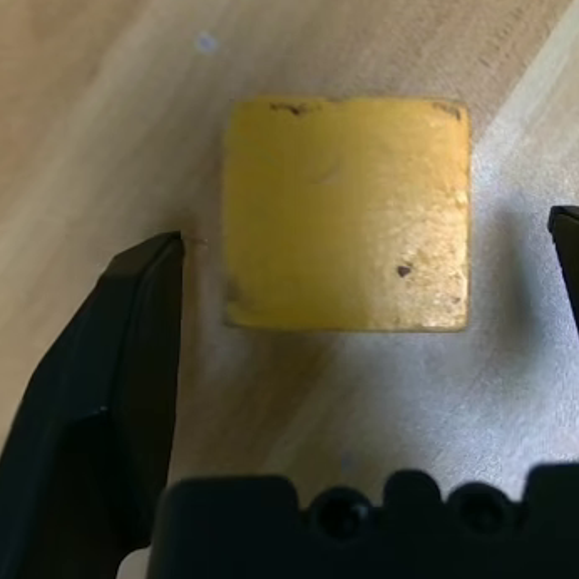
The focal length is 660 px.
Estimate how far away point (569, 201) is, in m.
0.143
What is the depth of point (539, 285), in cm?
14.3
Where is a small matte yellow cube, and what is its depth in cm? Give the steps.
Location: (347, 215)
Endpoints: (345, 99), (345, 332)
Apparent size = 332 - 99 = 233 px
Real size ≈ 4.2 cm
Depth = focal length · real size / apparent size = 660 · 4.2 / 233 = 11.9 cm
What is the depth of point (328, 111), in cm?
11.9
